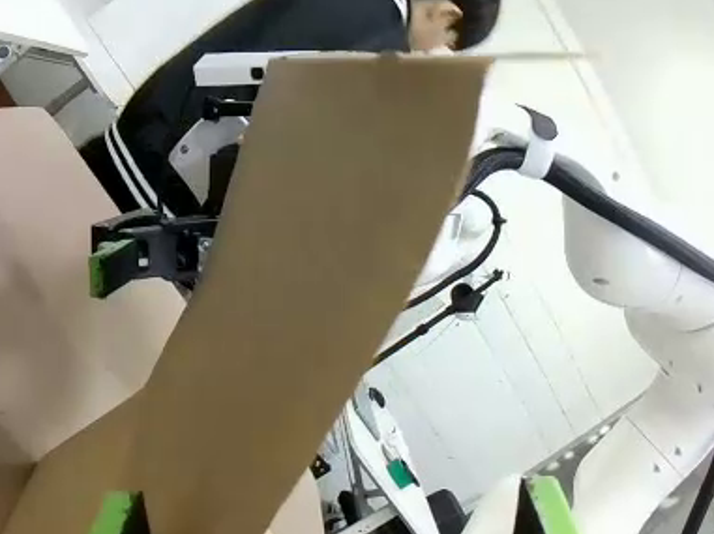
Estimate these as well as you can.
Of pixel (6, 92) and pixel (66, 428), the more distant from the viewpoint is pixel (6, 92).
As far as I can tell, pixel (536, 469) is 388 centimetres from the camera.
From where the picture was taken, pixel (182, 2) is about 192 centimetres away.
Pixel (420, 355) has a depth from the camera of 360 centimetres.
The depth of pixel (643, 15) is 251 centimetres.
As far as I can tell, pixel (383, 422) is 254 centimetres from the camera.
